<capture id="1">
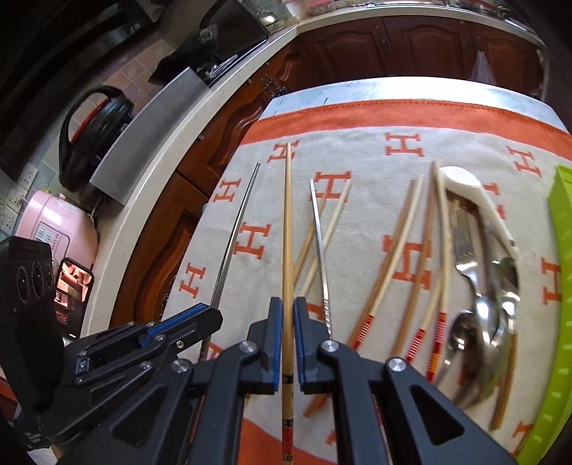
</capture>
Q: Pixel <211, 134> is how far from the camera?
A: 0.416 m
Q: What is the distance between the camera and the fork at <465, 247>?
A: 0.143 m
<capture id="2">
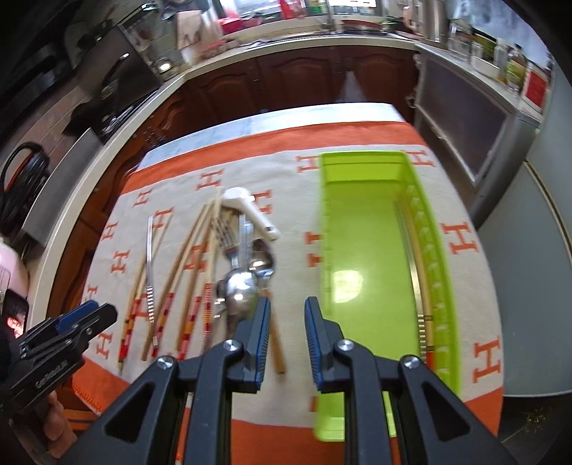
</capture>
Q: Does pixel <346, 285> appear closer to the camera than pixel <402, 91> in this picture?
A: yes
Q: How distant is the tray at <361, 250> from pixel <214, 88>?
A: 1.038 m
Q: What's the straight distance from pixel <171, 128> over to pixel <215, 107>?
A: 0.300 m
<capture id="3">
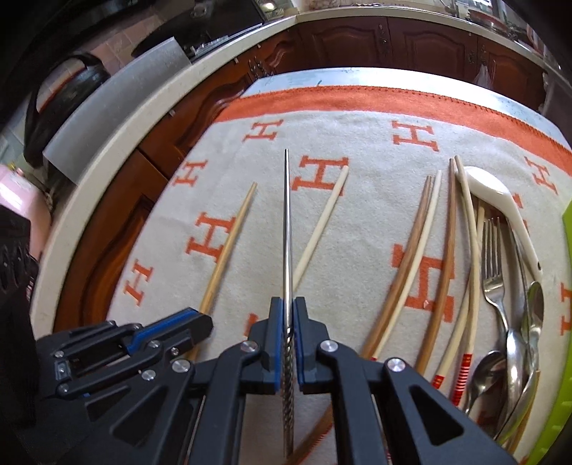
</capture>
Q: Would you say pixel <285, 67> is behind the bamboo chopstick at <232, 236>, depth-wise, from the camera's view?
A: yes
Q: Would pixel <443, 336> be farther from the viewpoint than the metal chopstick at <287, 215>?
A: no
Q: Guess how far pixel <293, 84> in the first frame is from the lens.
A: 0.627 m
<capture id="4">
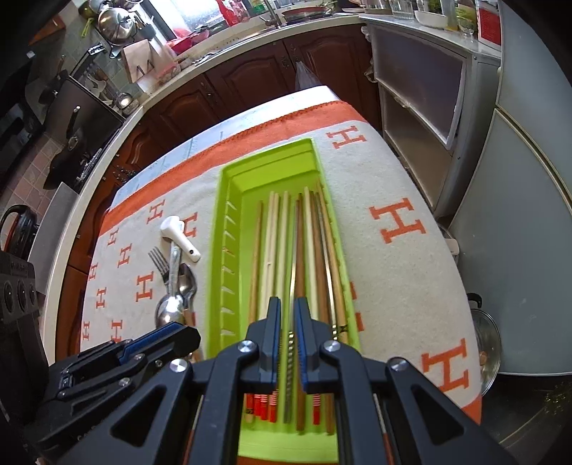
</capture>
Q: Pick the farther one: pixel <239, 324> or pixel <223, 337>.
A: pixel <239, 324>
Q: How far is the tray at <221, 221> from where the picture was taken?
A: 0.223 m
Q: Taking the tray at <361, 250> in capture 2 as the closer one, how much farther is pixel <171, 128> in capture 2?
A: 0.480 m
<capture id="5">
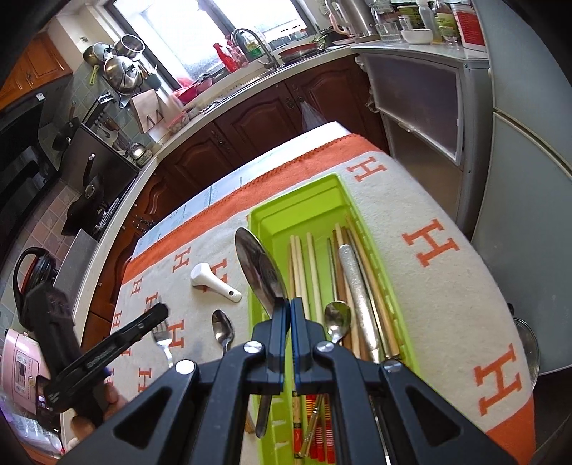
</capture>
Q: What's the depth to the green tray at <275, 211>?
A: 0.269 m
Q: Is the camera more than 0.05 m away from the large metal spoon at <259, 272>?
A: yes
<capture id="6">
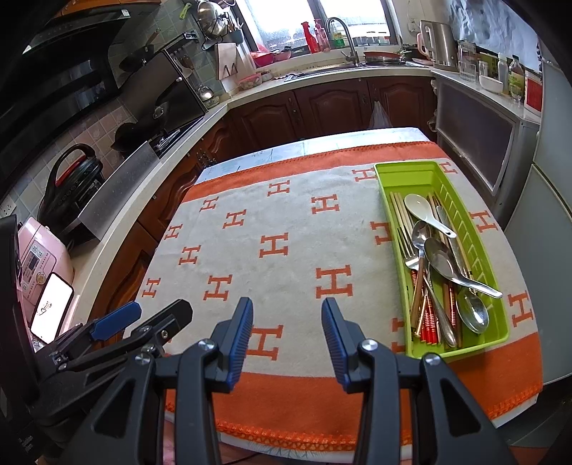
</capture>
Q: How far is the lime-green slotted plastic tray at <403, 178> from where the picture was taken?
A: 0.327 m
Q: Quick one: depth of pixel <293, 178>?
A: 0.444 m
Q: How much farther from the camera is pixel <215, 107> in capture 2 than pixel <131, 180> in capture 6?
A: 0.396 m
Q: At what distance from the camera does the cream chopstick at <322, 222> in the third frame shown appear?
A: 0.154 m
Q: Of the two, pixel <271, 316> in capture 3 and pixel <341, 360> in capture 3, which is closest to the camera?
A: pixel <341, 360> in capture 3
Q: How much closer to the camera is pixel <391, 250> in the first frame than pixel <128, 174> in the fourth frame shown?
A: 0.484 m
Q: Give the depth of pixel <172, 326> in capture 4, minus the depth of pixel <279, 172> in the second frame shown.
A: -0.171 m
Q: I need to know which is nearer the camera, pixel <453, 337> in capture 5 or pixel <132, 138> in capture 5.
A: pixel <453, 337> in capture 5
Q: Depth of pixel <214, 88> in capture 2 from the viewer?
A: 0.801 m
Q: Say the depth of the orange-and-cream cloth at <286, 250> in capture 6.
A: 0.328 m
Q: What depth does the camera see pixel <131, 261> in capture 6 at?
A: 0.460 m
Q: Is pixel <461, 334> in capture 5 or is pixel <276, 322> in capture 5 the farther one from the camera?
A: pixel <461, 334> in capture 5
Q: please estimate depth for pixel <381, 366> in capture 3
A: 0.069 m
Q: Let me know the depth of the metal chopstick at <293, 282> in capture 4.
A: 0.201 m
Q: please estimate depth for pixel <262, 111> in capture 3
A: 0.269 m
